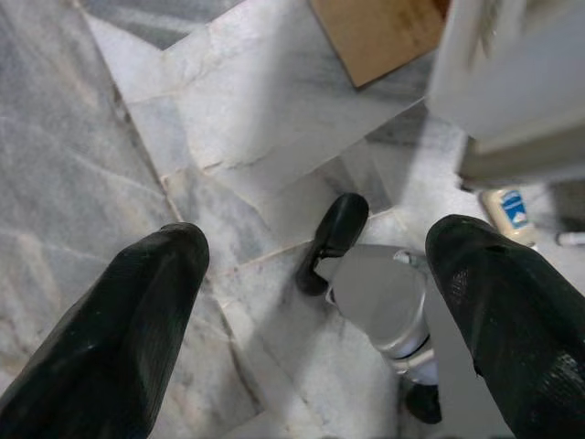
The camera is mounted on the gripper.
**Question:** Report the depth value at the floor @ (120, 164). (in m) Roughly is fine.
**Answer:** 0.64

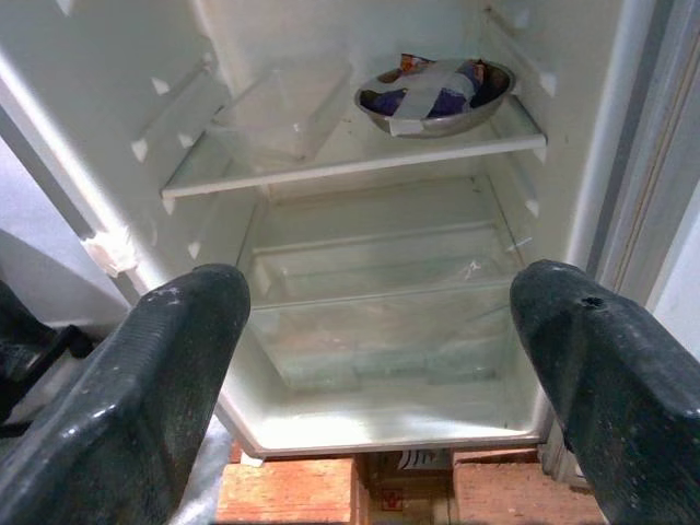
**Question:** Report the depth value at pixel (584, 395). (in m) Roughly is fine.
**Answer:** 0.07

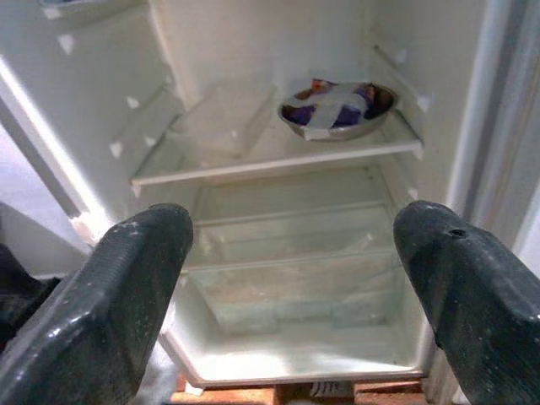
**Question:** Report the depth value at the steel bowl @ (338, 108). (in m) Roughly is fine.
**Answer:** 0.45

